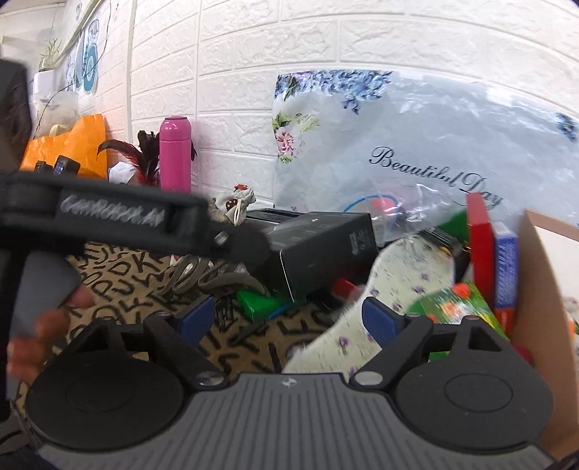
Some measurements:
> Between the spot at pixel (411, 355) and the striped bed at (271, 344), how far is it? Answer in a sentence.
I can't see the striped bed here.
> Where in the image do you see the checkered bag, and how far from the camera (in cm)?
This image doesn't seem to have a checkered bag in it.
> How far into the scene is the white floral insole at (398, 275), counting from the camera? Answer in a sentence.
I'd say 21.2 centimetres.
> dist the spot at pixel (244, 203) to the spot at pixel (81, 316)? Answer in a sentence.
I'd say 24.1 centimetres.
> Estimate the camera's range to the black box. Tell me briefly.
22.1 centimetres.
